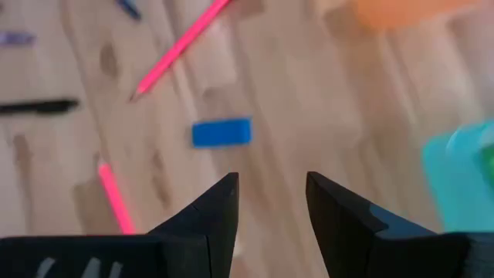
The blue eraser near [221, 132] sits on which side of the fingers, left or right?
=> left
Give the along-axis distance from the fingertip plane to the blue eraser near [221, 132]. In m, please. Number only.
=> 0.108
